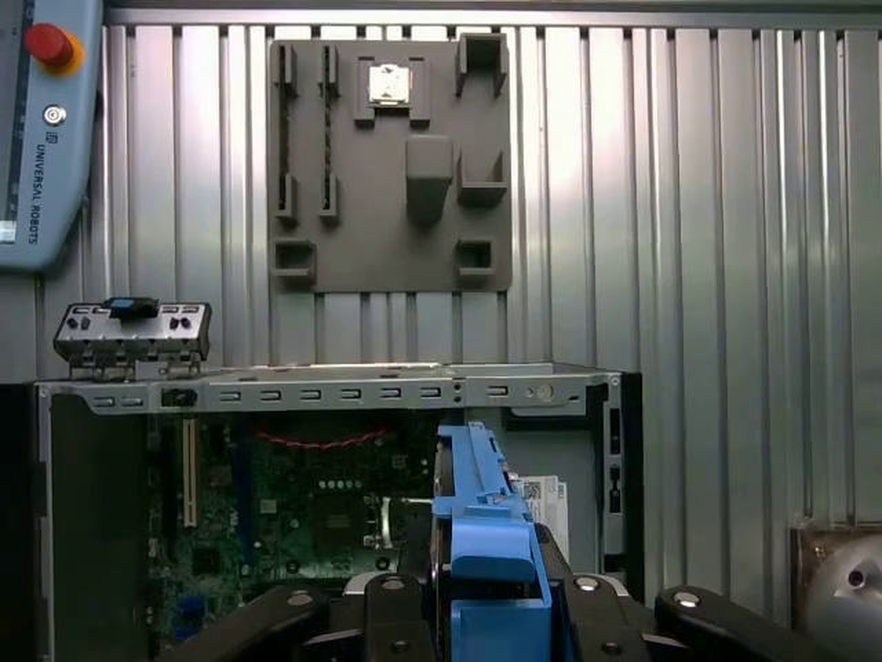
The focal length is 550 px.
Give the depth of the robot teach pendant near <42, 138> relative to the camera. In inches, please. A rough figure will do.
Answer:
About 17 in from the camera.
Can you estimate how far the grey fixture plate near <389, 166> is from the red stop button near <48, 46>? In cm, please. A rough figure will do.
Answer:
My estimate is 27 cm.
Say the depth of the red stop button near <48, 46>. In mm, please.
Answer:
Looks like 410 mm.
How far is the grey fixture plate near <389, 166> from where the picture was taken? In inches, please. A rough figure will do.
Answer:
The grey fixture plate near <389, 166> sits about 18 in away.
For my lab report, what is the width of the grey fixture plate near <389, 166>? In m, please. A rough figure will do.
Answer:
0.20 m wide.
